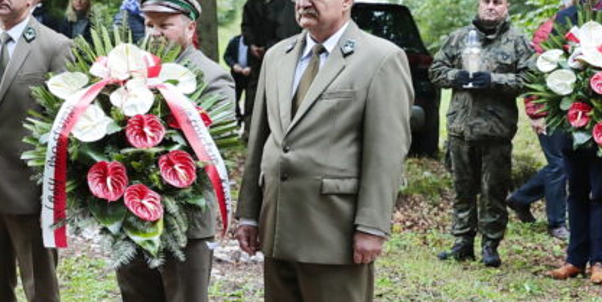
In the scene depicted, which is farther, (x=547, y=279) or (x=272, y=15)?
(x=272, y=15)

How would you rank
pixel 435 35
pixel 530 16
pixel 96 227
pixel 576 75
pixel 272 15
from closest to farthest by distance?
pixel 96 227 < pixel 576 75 < pixel 272 15 < pixel 530 16 < pixel 435 35

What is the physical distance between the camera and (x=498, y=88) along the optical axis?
931cm

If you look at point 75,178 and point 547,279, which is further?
point 547,279

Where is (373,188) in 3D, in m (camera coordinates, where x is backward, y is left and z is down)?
(-4.52, -0.29, 0.15)

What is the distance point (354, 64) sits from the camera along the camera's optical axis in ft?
15.1

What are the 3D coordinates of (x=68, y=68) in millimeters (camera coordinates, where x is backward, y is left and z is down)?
(-5298, 1094, -387)

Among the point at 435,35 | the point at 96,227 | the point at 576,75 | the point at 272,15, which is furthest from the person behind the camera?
the point at 435,35

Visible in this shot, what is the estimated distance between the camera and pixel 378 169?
453 cm

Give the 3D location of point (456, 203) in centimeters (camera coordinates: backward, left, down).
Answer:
(-996, -138, 46)

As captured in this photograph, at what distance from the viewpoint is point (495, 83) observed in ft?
30.4

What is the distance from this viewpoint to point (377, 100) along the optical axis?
457cm

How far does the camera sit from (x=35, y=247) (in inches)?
224

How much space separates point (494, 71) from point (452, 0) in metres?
26.5

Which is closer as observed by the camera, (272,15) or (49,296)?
(49,296)

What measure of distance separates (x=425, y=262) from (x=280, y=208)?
17.9ft

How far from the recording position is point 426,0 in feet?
119

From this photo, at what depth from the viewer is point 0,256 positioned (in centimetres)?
580

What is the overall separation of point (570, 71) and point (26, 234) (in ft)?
15.8

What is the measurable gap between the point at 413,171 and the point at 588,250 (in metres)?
5.05

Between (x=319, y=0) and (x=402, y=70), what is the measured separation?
0.44 meters

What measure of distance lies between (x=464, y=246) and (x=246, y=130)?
7330mm

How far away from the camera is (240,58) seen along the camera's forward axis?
15.7m
